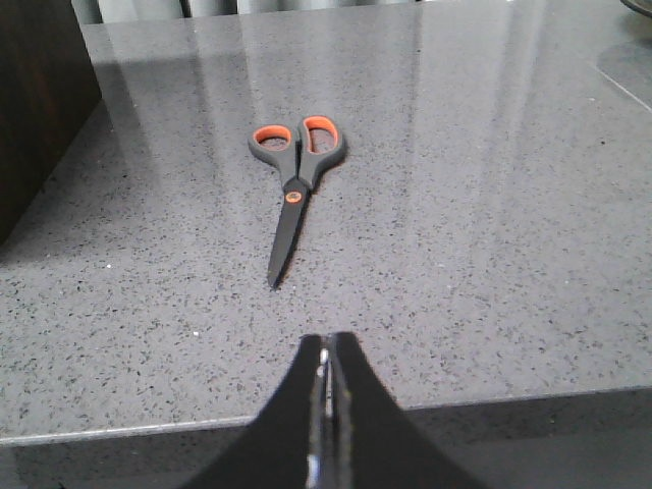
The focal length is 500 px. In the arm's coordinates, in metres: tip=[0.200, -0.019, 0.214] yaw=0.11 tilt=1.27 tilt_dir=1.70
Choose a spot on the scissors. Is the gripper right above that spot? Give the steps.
Scissors: pixel (297, 158)
Where the gripper would land: below the image
Offset right in the image ≈ -0.028 m
Offset up in the image ≈ 0.268 m
Image right, in the arm's axes = (cos(yaw), sin(yaw)) = (cos(0.11), sin(0.11)) = (0.994, 0.110)
Image up, in the arm's axes = (-sin(yaw), cos(yaw)) = (-0.110, 0.994)
Move = offset right · image right + offset up · image up = -0.028 · (0.994, 0.110) + 0.268 · (-0.110, 0.994) = (-0.057, 0.263) m
New position = tip + move = (0.200, -0.019) + (-0.057, 0.263) = (0.143, 0.244) m
Distance to move = √((-0.057)² + 0.263²) = 0.269 m
Lined up (within 0.02 m)? 0.269 ≥ 0.02, so no
